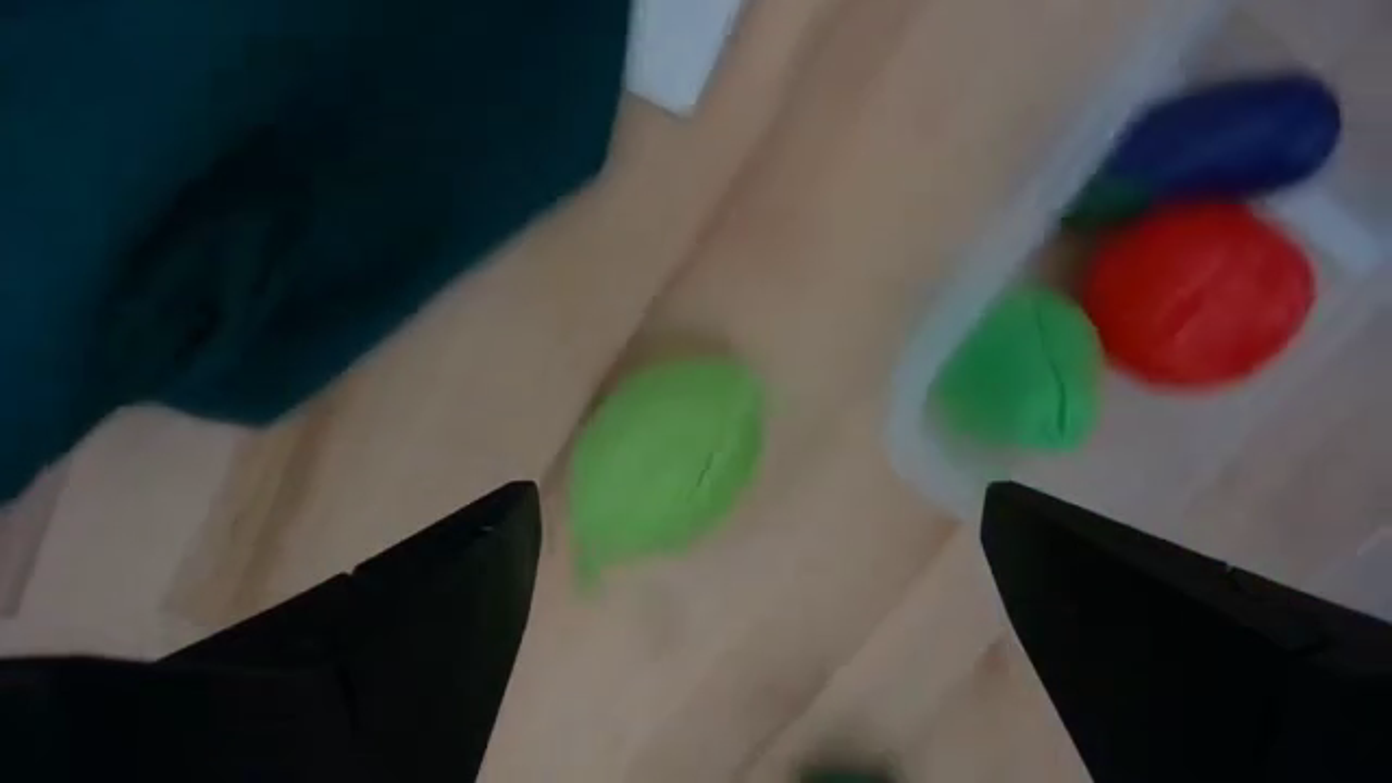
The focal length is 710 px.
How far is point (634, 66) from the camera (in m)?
0.20
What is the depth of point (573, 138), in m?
0.20
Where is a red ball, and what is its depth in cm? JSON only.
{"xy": [1201, 279], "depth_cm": 18.1}
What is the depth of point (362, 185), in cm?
19.5
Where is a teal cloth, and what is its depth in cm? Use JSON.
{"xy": [277, 155], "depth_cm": 17.5}
